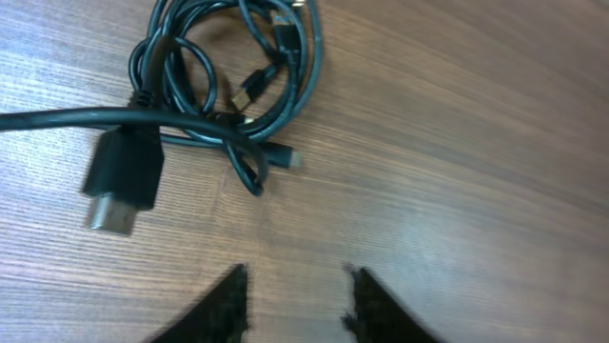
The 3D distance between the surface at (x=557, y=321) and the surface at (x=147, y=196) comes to 432 millimetres.
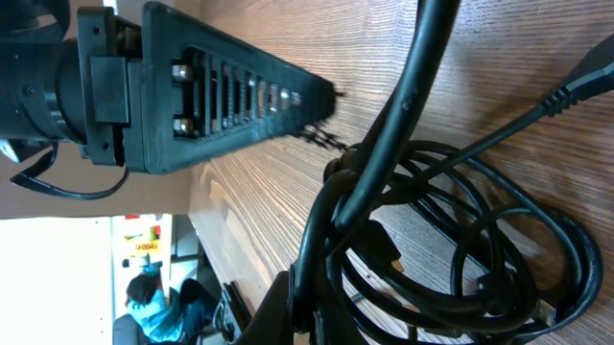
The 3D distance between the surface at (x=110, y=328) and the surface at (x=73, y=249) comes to 706 millimetres.
